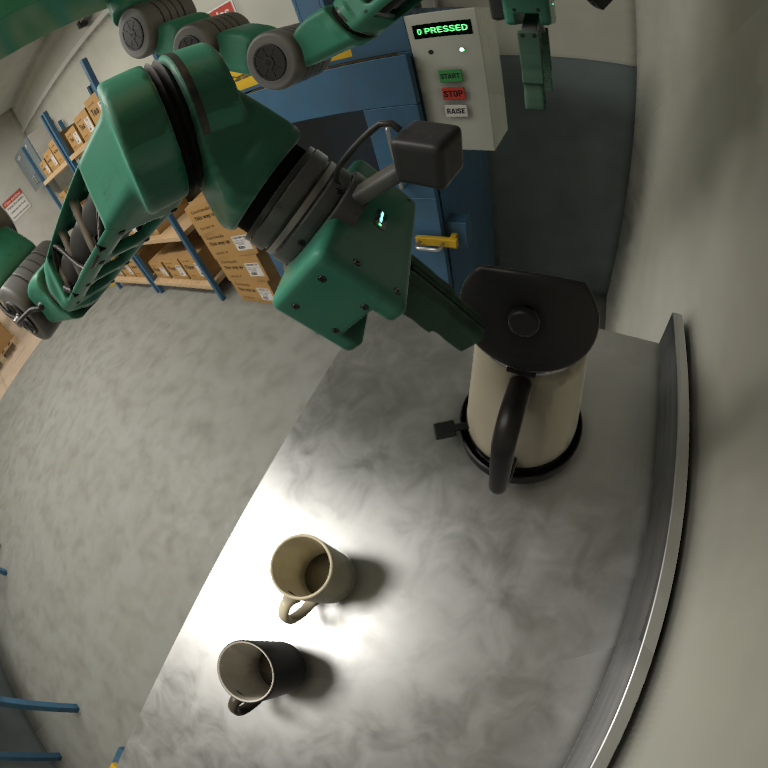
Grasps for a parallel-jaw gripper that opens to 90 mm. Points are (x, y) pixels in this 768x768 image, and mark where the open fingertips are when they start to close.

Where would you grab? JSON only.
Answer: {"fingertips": [[251, 636], [267, 704]]}

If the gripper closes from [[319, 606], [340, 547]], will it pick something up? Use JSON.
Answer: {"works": true}

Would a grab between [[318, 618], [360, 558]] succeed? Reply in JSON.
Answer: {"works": false, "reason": "slips"}

